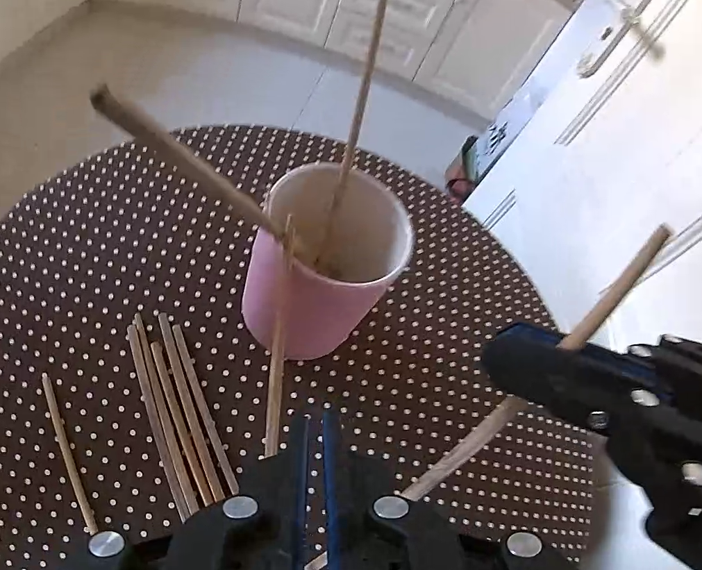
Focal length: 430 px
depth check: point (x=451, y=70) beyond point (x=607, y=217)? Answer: yes
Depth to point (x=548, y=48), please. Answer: approx. 136.5 cm
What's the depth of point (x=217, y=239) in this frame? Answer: approx. 30.6 cm
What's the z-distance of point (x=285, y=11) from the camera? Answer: approx. 149.0 cm
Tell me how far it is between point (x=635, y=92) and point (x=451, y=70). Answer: approx. 123.7 cm
